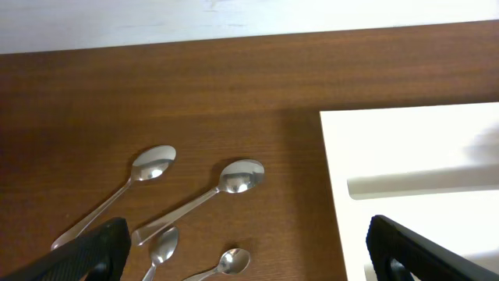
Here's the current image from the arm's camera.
[request] What's the forward offset of the shiny metal spoon located at <165, 245> from the fingertips along the tool axis? No need to be exact. Don't use digits.
[reply] Fifteen centimetres
[request] From the wrist camera's point of view, how high or low is the shiny metal spoon located at <165, 245> relative to the gripper's aim? No need to be exact. Don't use digits.
[reply] Down eighteen centimetres
[request] Side offset from my fingertips to the shiny metal spoon located at <165, 245>? No need to be exact. Don't use digits.
[reply] Left ten centimetres
